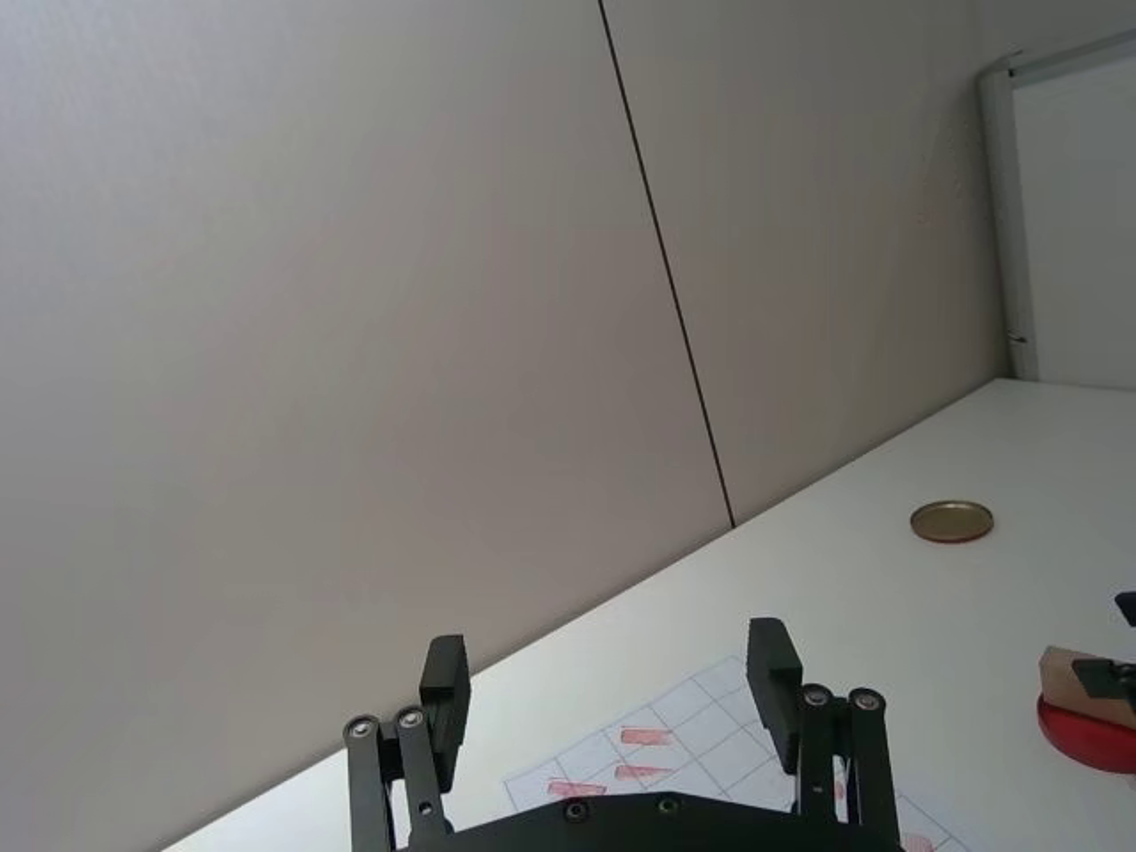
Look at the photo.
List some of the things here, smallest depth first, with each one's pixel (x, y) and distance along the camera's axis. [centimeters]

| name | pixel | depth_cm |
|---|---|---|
| red round lid | [1097, 744] | 36.2 |
| white grid paper | [705, 735] | 44.8 |
| gold jar lid | [939, 520] | 59.8 |
| whiteboard | [1062, 128] | 70.8 |

